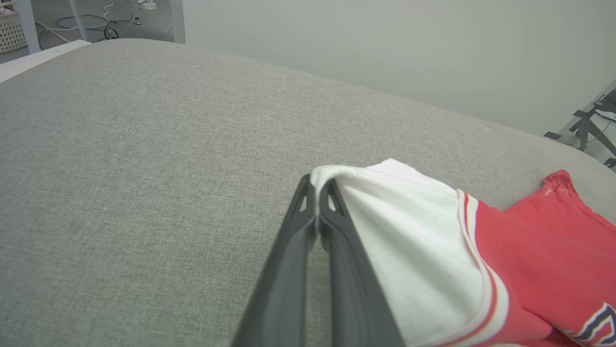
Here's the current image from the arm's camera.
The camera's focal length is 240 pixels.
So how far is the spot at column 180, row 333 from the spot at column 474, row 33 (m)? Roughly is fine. About 0.76 m
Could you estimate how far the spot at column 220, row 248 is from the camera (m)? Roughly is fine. About 0.16 m
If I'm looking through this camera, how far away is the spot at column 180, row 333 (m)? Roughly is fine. About 0.12 m
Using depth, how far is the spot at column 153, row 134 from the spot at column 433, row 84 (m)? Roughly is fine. About 0.69 m
